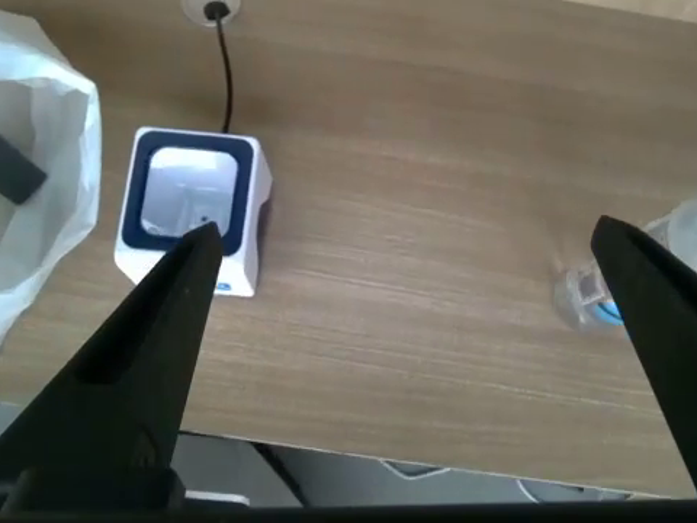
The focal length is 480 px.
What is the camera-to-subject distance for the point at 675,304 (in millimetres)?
86

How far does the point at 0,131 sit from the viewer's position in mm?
423

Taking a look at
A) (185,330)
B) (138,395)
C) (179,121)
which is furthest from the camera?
(179,121)

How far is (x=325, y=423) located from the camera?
367mm

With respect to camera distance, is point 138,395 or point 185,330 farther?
point 185,330

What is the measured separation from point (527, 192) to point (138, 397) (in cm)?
42.6

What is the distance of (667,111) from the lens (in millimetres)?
482

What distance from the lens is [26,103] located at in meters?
0.43

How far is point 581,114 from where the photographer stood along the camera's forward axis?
1.562 ft

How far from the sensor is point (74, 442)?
0.220 feet

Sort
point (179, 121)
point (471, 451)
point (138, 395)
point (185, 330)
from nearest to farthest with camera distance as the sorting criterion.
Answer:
point (138, 395) < point (185, 330) < point (471, 451) < point (179, 121)

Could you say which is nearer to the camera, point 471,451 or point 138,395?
point 138,395

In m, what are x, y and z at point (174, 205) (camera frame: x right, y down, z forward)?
(-0.127, -0.041, 0.355)

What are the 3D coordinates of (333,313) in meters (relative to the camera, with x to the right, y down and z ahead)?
(-0.012, 0.043, 0.396)

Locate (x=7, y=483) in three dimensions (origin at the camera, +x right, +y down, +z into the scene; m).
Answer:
(-0.043, 0.028, 0.062)

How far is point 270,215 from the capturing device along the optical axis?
421 mm

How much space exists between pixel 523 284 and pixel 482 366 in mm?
83

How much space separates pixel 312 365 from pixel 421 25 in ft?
1.21

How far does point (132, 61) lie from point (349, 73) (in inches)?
8.21

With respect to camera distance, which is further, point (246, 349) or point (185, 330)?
point (246, 349)

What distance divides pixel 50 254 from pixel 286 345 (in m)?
0.18

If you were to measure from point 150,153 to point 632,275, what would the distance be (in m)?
0.34

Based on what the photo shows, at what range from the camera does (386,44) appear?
1.596ft
